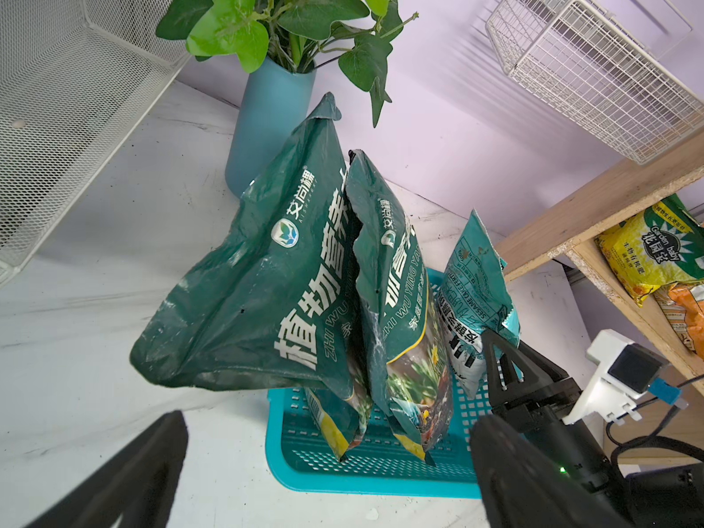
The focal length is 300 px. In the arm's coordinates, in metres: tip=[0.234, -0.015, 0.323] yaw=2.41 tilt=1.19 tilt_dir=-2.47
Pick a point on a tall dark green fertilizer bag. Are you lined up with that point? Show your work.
Tall dark green fertilizer bag: at (409, 373)
Going straight down, the gripper lands at: (226, 495)
Error right in the picture ≈ 0.108 m
Error up in the picture ≈ 0.067 m
Picture right, in the arm's axes = (cos(yaw), sin(yaw)) = (cos(2.41), sin(2.41)) = (-0.744, 0.668)
Picture up, in the arm's axes = (-sin(yaw), cos(yaw)) = (-0.668, -0.744)
Move = error right × picture right + error up × picture up = 0.108 × (-0.744, 0.668) + 0.067 × (-0.668, -0.744) = (-0.125, 0.022) m
New position = tip + move = (0.234, -0.015) + (-0.125, 0.022) = (0.109, 0.007) m
Length of the move = √((-0.125)² + 0.022²) = 0.127 m
Lined up (within 0.02 m)? 0.127 ≥ 0.02, so no
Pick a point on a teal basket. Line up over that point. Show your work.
Teal basket: at (380, 469)
Going straight down, the gripper lands at: (226, 495)
Error right in the picture ≈ 0.140 m
Error up in the picture ≈ 0.018 m
Picture right, in the arm's axes = (cos(yaw), sin(yaw)) = (cos(2.41), sin(2.41)) = (-0.744, 0.668)
Picture up, in the arm's axes = (-sin(yaw), cos(yaw)) = (-0.668, -0.744)
Move = error right × picture right + error up × picture up = 0.140 × (-0.744, 0.668) + 0.018 × (-0.668, -0.744) = (-0.116, 0.080) m
New position = tip + move = (0.234, -0.015) + (-0.116, 0.080) = (0.118, 0.065) m
Length of the move = √((-0.116)² + 0.080²) = 0.141 m
Lined up before the move (within 0.02 m)? 0.141 ≥ 0.02, so no
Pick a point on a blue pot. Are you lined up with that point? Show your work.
Blue pot: at (274, 109)
Going straight down, the gripper lands at: (226, 495)
Error right in the picture ≈ -0.043 m, after correcting for the viewing angle (in raw pixels, the point is right of the landing spot)
Error up in the picture ≈ 0.343 m
Picture right, in the arm's axes = (cos(yaw), sin(yaw)) = (cos(2.41), sin(2.41)) = (-0.744, 0.668)
Picture up, in the arm's axes = (-sin(yaw), cos(yaw)) = (-0.668, -0.744)
Move = error right × picture right + error up × picture up = -0.043 × (-0.744, 0.668) + 0.343 × (-0.668, -0.744) = (-0.197, -0.284) m
New position = tip + move = (0.234, -0.015) + (-0.197, -0.284) = (0.037, -0.299) m
Length of the move = √((-0.197)² + (-0.284)²) = 0.346 m
Lined up (within 0.02 m)? 0.346 ≥ 0.02, so no
